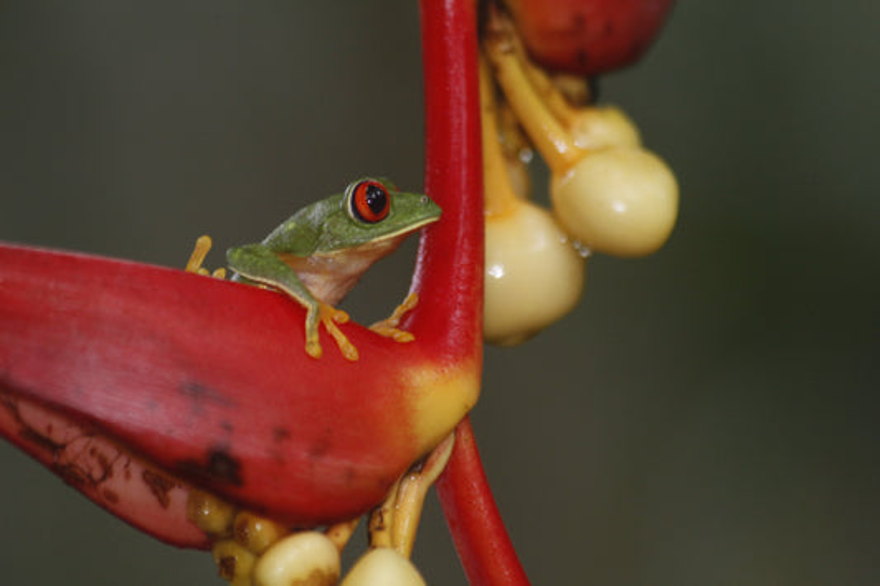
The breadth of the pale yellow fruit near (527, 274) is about 1.4 centimetres.
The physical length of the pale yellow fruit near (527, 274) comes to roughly 1.9 centimetres.
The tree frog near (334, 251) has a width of 2.0 centimetres.
